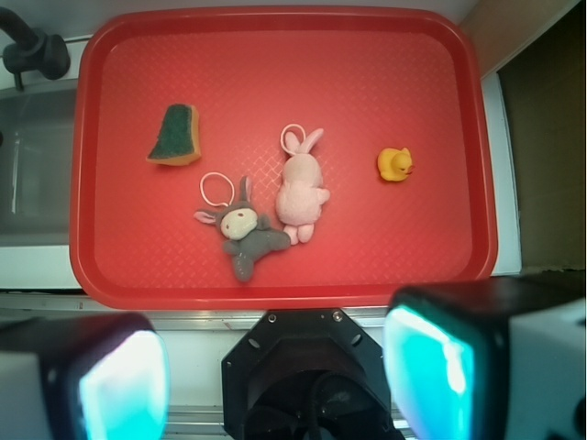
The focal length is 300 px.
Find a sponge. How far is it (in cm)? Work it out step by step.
Pixel: (177, 135)
Edges: (170, 165), (194, 106)
Size in the image = √((194 − 170)² + (165 − 106)²) = 64 px
Actual size ≈ 5.8 cm
Distance = focal length × actual size / size in the image = 300 × 5.8 / 64 = 27.2 cm
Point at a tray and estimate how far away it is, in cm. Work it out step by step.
Pixel: (384, 55)
Edges: (73, 158), (490, 158)
Size in the image = 490 − 73 = 417 px
Actual size ≈ 40.2 cm
Distance = focal length × actual size / size in the image = 300 × 40.2 / 417 = 28.9 cm
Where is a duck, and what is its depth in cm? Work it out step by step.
Pixel: (394, 165)
Edges: (377, 165), (412, 165)
Size in the image = 412 − 377 = 35 px
Actual size ≈ 3.2 cm
Distance = focal length × actual size / size in the image = 300 × 3.2 / 35 = 27.4 cm
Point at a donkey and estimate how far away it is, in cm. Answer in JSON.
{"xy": [243, 231], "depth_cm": 27.1}
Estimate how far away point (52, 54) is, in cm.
28.7
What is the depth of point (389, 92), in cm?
30.3
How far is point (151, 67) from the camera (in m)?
0.302
